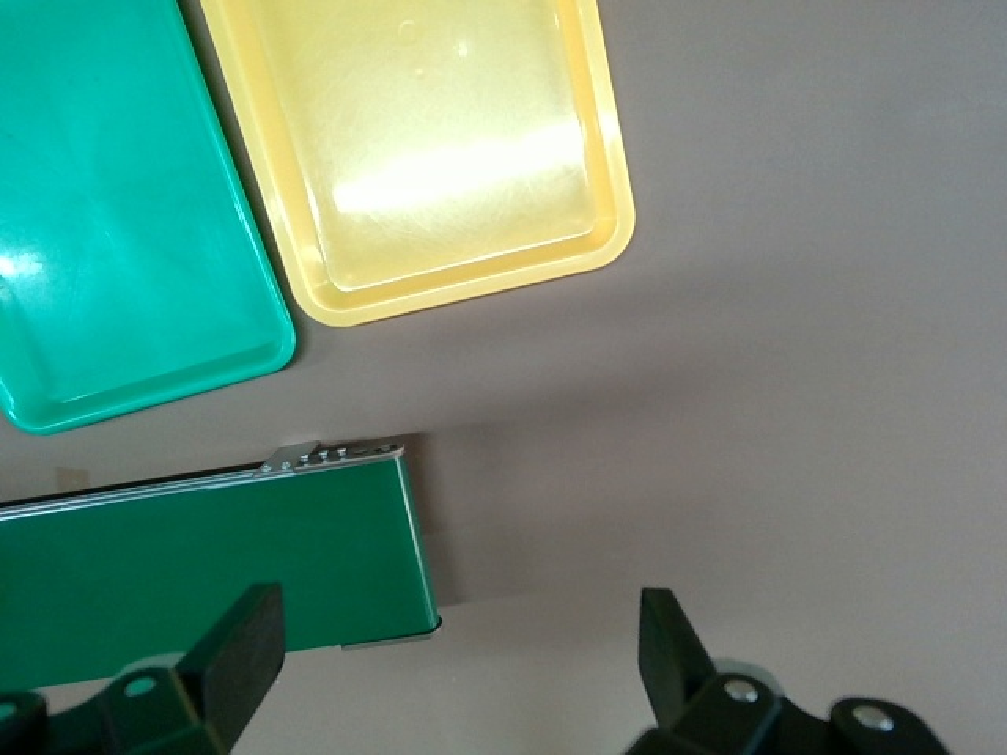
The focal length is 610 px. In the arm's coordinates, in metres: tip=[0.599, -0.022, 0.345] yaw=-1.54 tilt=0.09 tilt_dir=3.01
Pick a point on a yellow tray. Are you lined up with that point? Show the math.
Yellow tray: pixel (425, 143)
Going straight down, the gripper lands at: (496, 366)
Offset right in the picture ≈ -0.051 m
Offset up in the picture ≈ 0.175 m
Picture right, in the arm's axes = (cos(yaw), sin(yaw)) = (cos(-1.54), sin(-1.54)) = (0.031, -1.000)
Picture up, in the arm's axes = (-sin(yaw), cos(yaw)) = (1.000, 0.031)
Move = offset right * picture right + offset up * picture up = -0.051 * (0.031, -1.000) + 0.175 * (1.000, 0.031) = (0.173, 0.056) m
Target = tip + move = (0.599, -0.022) + (0.173, 0.056) = (0.772, 0.034) m
Length of the move = sqrt(0.173^2 + 0.056^2) = 0.182 m
Lined up (within 0.02 m)? 0.182 >= 0.02, so no
